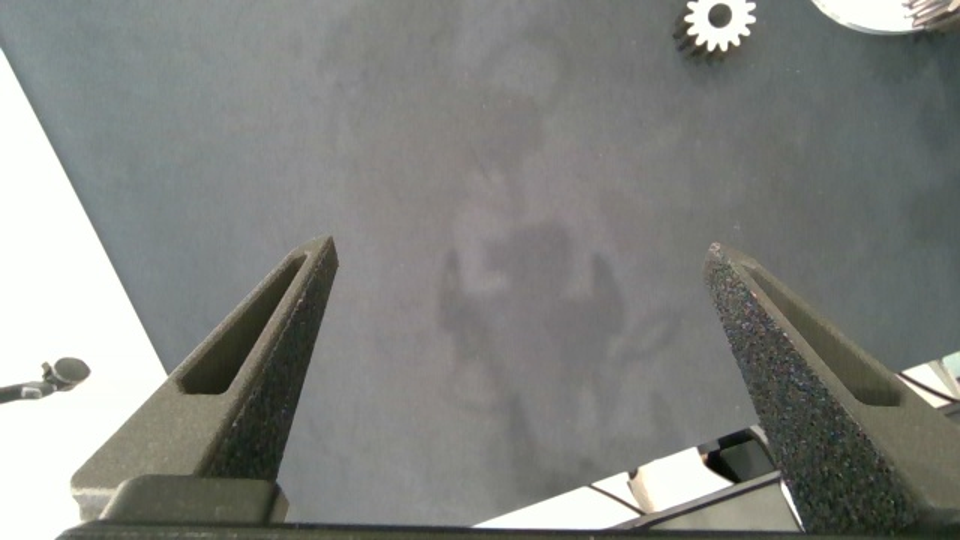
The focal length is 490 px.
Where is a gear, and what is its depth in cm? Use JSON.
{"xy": [714, 21], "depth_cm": 31.2}
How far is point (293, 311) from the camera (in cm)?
9.5
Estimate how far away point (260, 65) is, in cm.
34.5
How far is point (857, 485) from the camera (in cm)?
7.3
